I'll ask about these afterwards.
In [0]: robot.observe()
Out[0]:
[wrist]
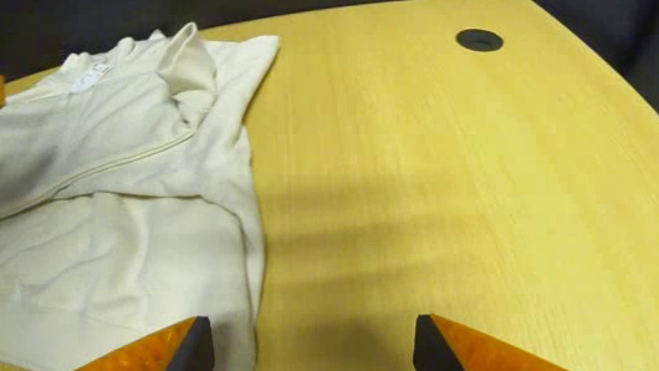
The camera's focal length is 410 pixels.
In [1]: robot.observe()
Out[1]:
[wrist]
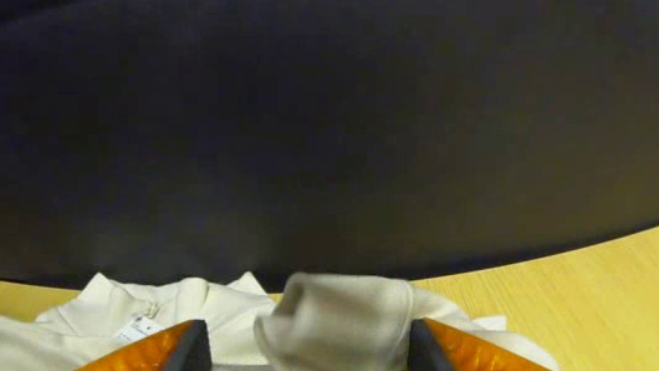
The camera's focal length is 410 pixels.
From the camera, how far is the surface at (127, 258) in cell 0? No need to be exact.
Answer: Approximately 25 cm.
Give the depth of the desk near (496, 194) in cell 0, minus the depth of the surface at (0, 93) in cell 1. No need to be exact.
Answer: 11 cm.
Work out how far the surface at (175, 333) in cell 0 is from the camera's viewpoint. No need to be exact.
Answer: Approximately 13 cm.
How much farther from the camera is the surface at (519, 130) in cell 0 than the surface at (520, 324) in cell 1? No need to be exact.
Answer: 9 cm.
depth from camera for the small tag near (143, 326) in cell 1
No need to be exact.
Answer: Approximately 25 cm.
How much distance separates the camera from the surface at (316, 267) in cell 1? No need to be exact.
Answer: Approximately 27 cm.
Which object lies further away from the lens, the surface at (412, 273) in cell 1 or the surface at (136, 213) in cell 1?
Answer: The surface at (412, 273) in cell 1.
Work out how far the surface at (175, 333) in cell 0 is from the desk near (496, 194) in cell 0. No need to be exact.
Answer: Approximately 23 cm.
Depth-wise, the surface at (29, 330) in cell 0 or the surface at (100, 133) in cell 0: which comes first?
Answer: The surface at (29, 330) in cell 0.
